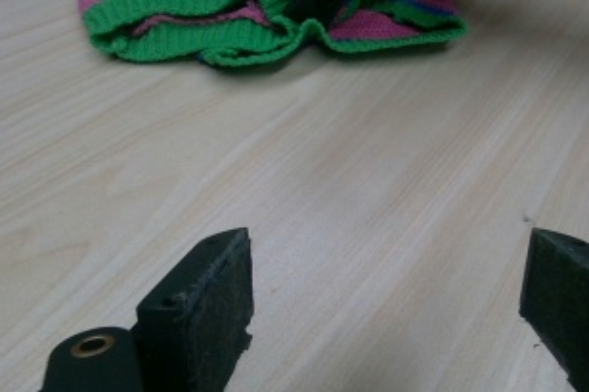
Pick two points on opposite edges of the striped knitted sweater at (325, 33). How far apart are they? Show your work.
Real span ≈ 19.5 cm
Opposite edges: (88, 33), (461, 33)
Span in pixels = 461 - 88 = 373 px
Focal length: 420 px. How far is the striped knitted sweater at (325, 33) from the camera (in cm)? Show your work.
Distance from the camera = focal length * real span / span in pixels = 420 * 19.5 / 373 = 22.0 cm
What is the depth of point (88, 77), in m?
0.199
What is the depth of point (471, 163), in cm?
19.3
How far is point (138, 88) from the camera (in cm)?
19.8
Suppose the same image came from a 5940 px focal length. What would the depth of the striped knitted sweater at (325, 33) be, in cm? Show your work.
Distance from the camera = focal length * real span / span in pixels = 5940 * 19.5 / 373 = 310.5 cm
